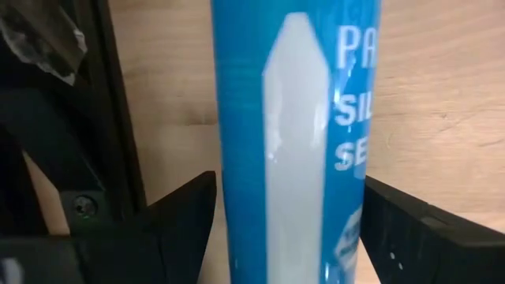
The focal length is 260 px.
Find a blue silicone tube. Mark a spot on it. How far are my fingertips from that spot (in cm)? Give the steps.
Where the fingertips would meet: pixel (277, 185), depth ≈ 10.9 cm
Blue silicone tube: pixel (295, 46), depth ≈ 5.9 cm
Forward = object depth − fingertip depth = 5.9 − 10.9 = -5.0 cm
Right of the fingertips ≈ -0.1 cm
Down from the fingertips ≈ -4.1 cm
Straight-line distance = √(forward² + right² + down²) = √((-5.0)² + (-0.1)² + (-4.1)²) = 6.5 cm
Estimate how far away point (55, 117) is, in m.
0.075
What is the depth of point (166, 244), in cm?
6.5
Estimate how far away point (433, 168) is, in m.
0.099
